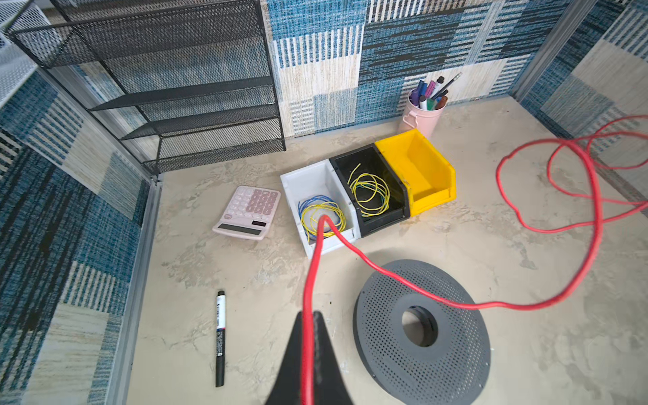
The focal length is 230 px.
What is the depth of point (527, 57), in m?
0.683
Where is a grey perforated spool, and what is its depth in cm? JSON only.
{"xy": [439, 373], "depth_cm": 32.8}
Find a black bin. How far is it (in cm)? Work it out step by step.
Pixel: (365, 155)
Opposite edges: (357, 149), (389, 225)
Apparent size = √((389 − 357)² + (225 − 149)²) = 82 px
Real size ≈ 18.3 cm
Distance from the camera = focal length × real size / apparent size = 230 × 18.3 / 82 = 51.3 cm
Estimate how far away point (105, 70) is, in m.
0.466
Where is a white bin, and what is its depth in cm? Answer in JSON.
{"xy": [314, 180], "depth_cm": 55.4}
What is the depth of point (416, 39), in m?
0.577
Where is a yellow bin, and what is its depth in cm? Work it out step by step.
Pixel: (424, 170)
Opposite edges: (403, 133), (438, 204)
Apparent size = √((438 − 403)² + (204 − 133)²) = 79 px
Real size ≈ 18.4 cm
Distance from the camera = focal length × real size / apparent size = 230 × 18.4 / 79 = 53.6 cm
